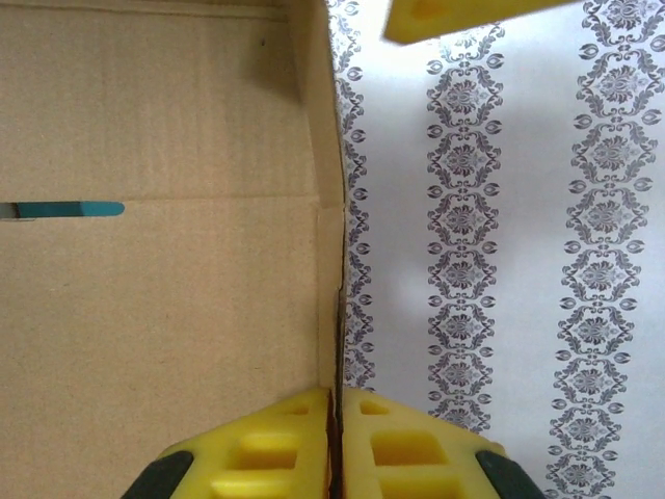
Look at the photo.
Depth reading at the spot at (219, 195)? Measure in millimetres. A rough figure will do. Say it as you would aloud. one hundred twelve millimetres
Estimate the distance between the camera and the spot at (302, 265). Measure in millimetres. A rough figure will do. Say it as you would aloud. one hundred thirteen millimetres
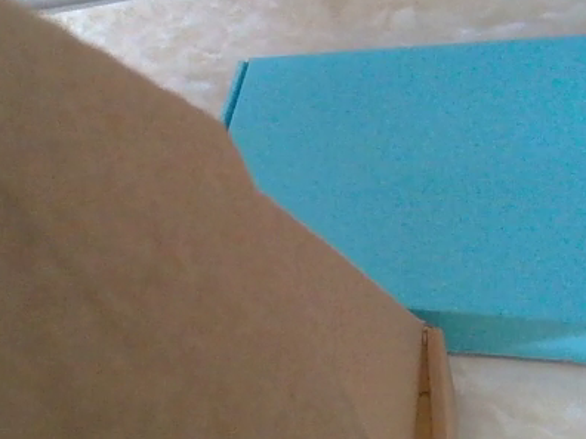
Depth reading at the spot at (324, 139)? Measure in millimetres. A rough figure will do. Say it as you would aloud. two hundred sixty-two millimetres
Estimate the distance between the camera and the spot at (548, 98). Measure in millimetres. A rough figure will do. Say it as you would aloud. two hundred thirty-three millimetres
